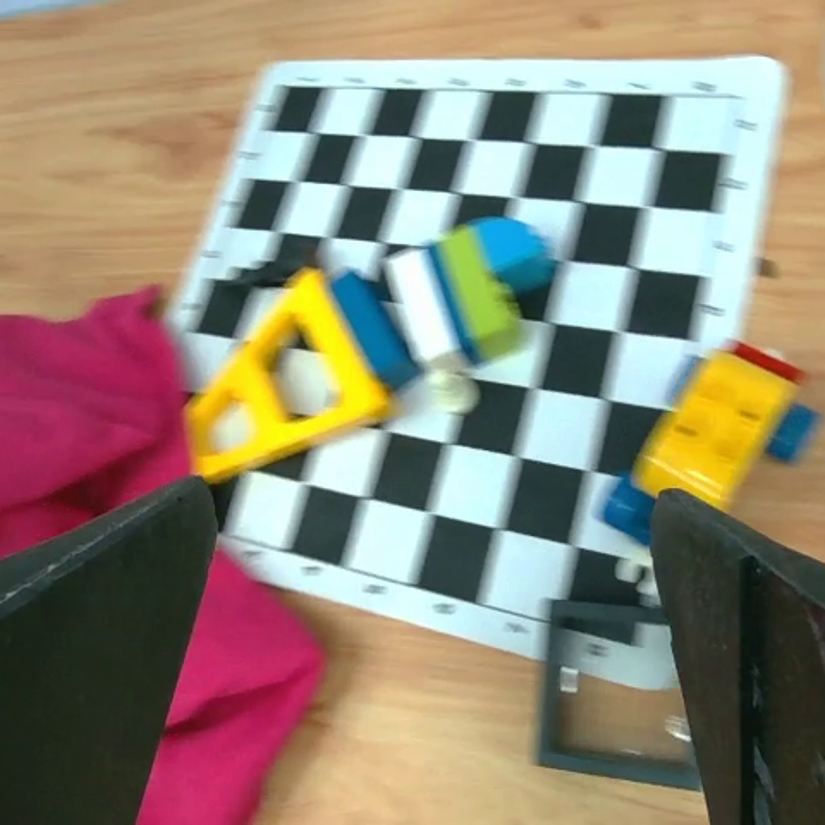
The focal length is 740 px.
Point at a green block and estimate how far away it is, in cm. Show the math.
Pixel: (483, 299)
Edges: (450, 236), (508, 352)
Size in the image = sqrt((508 - 450)**2 + (352 - 236)**2) = 130 px
True size ~ 6.8 cm
Distance = focal length * true size / size in the image = 740 * 6.8 / 130 = 38.7 cm
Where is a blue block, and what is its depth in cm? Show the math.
Pixel: (382, 342)
Edges: (344, 271), (404, 385)
Size in the image = sqrt((404 - 344)**2 + (385 - 271)**2) = 129 px
True size ~ 7.0 cm
Distance = focal length * true size / size in the image = 740 * 7.0 / 129 = 40.2 cm
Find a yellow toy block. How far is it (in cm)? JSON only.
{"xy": [306, 310], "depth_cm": 40.0}
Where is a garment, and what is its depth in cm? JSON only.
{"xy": [43, 437], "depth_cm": 36.1}
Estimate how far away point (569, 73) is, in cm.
43.9
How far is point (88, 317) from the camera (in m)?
0.461
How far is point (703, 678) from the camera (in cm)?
11.6
